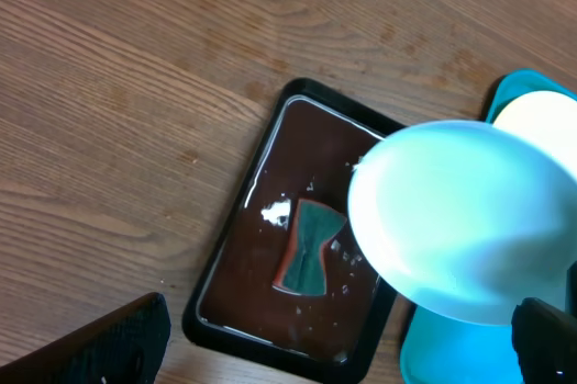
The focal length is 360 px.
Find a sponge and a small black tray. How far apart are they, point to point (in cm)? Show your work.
Sponge: at (320, 221), depth ≈ 38.2 cm
Small black tray: at (298, 361), depth ≈ 36.9 cm
Difference across the image ≈ 14.7 cm
Depth difference = 38.2 - 36.9 = 1.3 cm
Total distance = sqrt(difference across the image^2 + depth difference^2) = sqrt(14.7^2 + 1.3^2) = 14.8 cm
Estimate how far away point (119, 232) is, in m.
0.339
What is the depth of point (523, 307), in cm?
9.3
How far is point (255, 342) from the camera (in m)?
0.362
